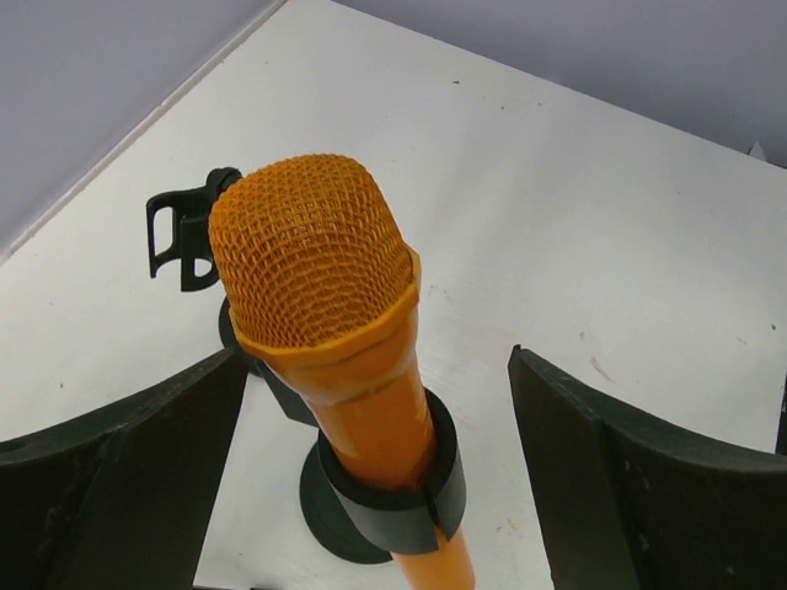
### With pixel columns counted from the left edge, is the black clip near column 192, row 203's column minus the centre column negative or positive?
negative

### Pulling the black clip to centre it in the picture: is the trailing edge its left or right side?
left

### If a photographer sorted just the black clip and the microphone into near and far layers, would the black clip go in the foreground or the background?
the background

